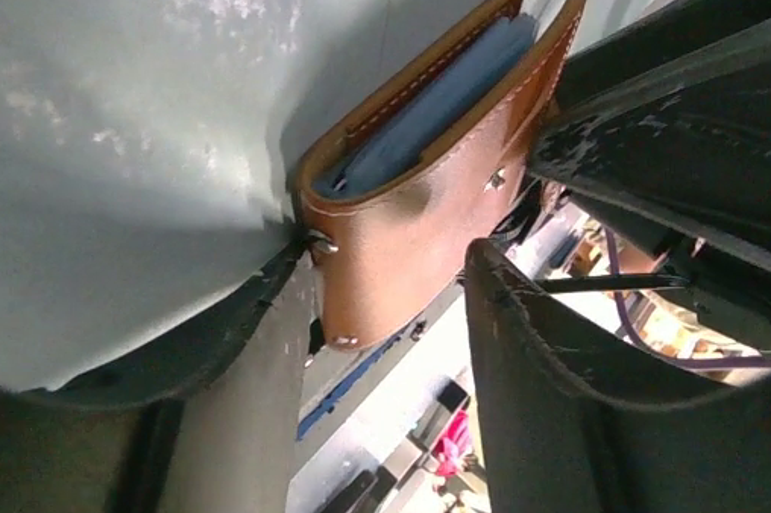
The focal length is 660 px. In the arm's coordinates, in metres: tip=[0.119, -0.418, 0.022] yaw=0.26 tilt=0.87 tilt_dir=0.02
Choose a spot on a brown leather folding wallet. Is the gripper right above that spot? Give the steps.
Brown leather folding wallet: pixel (399, 229)
Going straight down, the gripper lands at: (381, 249)
Error right in the image ≈ 0.003 m
Error up in the image ≈ 0.010 m
Image right, in the arm's axes = (cos(yaw), sin(yaw)) = (cos(0.26), sin(0.26)) = (0.966, 0.257)
Image up, in the arm's axes = (-sin(yaw), cos(yaw)) = (-0.257, 0.966)
Move = error right × image right + error up × image up = 0.003 × (0.966, 0.257) + 0.010 × (-0.257, 0.966) = (0.000, 0.010) m
Goal = tip + move = (0.119, -0.418) + (0.000, 0.010) = (0.119, -0.408) m
Length of the move = √(0.000² + 0.010²) = 0.010 m
Lined up (within 0.02 m)? 0.010 < 0.02, so yes
